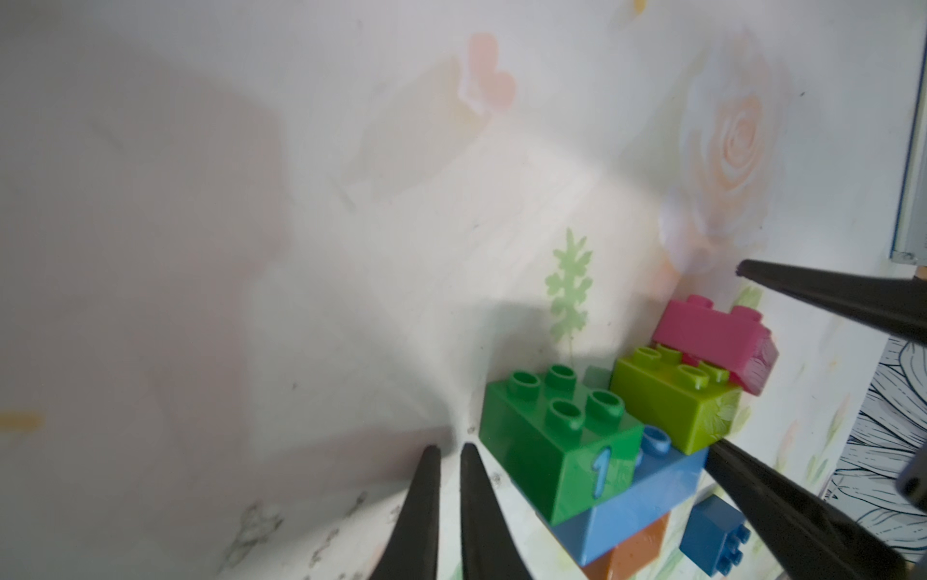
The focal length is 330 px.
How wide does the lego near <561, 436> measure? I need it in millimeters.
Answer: Around 37mm
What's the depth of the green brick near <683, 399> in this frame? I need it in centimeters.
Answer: Around 11.1cm
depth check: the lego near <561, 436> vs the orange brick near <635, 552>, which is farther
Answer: The orange brick
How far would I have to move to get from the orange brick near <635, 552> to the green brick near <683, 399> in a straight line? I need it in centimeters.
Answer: Around 5.1cm
